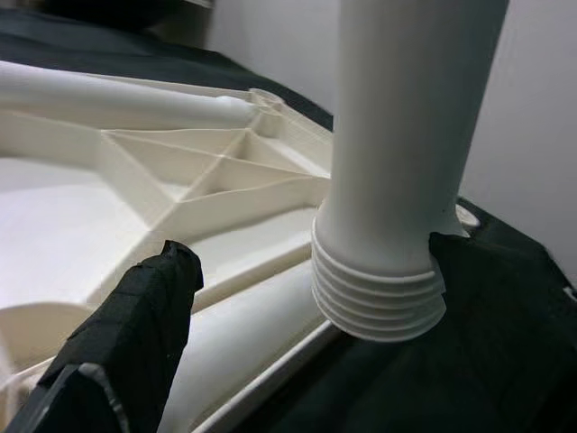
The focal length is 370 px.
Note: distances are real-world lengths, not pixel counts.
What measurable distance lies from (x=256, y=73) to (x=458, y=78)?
838 millimetres

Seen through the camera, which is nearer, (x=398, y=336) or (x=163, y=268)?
(x=163, y=268)

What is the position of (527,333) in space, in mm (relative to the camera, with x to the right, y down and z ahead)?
(44, 21, 68)

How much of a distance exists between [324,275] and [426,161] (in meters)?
0.05

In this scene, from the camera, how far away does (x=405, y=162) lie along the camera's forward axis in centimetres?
10.3

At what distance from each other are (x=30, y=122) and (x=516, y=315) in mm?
298

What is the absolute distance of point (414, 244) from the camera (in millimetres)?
109

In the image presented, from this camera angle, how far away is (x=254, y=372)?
5.80 inches

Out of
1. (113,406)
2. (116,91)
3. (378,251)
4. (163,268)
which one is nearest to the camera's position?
(113,406)

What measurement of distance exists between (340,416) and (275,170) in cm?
19.5

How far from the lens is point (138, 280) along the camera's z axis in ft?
0.25

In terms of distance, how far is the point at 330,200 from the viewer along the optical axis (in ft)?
0.39

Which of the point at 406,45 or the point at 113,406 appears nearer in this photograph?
the point at 113,406

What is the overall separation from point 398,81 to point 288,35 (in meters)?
0.81

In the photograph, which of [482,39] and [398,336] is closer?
[482,39]

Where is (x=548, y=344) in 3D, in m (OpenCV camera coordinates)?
(0.044, 0.022, 0.064)

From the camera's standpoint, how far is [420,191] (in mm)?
106

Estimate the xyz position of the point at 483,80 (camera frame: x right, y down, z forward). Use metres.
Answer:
(0.049, -0.035, 0.093)

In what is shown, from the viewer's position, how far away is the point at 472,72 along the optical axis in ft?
0.30

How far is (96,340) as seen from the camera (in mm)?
62

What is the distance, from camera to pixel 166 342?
0.251 feet

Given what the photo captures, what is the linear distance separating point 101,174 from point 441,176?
23.4 centimetres

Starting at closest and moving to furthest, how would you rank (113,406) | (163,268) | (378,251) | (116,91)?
1. (113,406)
2. (163,268)
3. (378,251)
4. (116,91)
